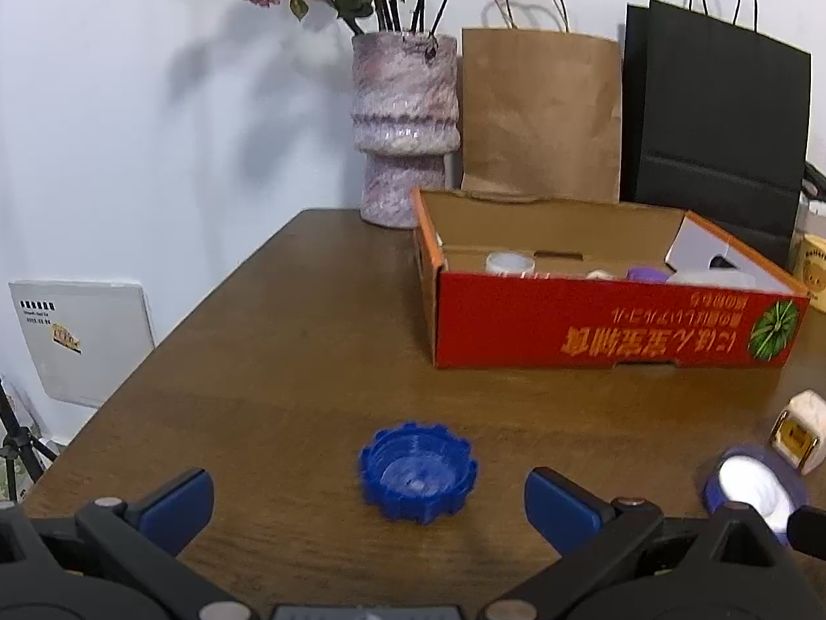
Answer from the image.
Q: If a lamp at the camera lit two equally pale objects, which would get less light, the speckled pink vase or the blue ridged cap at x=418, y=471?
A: The speckled pink vase
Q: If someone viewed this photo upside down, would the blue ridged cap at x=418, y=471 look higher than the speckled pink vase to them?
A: Yes
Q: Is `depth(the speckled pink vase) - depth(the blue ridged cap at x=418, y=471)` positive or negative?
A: Positive
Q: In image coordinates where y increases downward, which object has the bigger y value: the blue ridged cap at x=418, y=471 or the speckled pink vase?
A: The blue ridged cap
